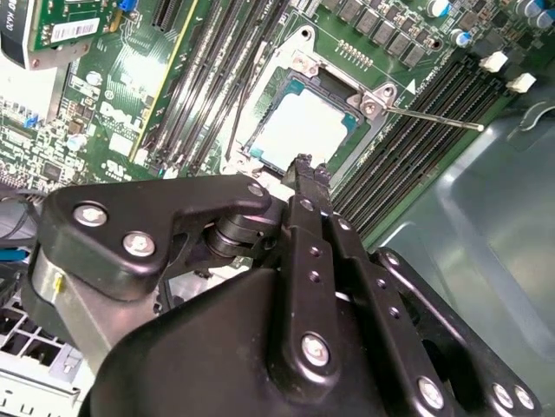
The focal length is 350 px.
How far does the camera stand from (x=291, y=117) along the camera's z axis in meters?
0.20

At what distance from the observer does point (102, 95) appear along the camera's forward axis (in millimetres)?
204

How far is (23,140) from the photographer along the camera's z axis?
0.22 meters

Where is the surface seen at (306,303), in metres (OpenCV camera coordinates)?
(0.006, 0.020, 0.072)

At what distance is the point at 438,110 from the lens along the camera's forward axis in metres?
0.20

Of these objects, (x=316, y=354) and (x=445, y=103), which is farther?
(x=445, y=103)

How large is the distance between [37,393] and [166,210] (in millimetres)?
244

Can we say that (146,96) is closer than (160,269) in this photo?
No

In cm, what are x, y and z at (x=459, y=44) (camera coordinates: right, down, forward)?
(9.2, -8.2, 17.2)

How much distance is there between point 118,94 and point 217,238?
0.14 metres

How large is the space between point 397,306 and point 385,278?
1.1 centimetres

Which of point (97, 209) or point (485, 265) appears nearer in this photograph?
point (97, 209)

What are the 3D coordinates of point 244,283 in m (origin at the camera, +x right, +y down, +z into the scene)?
(-0.007, 0.018, 0.079)

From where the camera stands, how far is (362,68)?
189mm

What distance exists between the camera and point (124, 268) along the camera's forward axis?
65 millimetres

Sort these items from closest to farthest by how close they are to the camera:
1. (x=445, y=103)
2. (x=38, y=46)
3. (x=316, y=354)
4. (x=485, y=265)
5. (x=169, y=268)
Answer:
(x=316, y=354) → (x=169, y=268) → (x=38, y=46) → (x=485, y=265) → (x=445, y=103)

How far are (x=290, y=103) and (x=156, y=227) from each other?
0.444 ft

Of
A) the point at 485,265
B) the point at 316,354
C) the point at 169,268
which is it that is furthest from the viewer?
the point at 485,265

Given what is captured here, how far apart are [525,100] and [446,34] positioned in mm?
58

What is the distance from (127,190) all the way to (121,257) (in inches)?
0.89

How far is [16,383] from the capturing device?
0.23 metres

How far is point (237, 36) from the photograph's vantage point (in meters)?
0.18

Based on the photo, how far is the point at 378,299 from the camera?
86mm
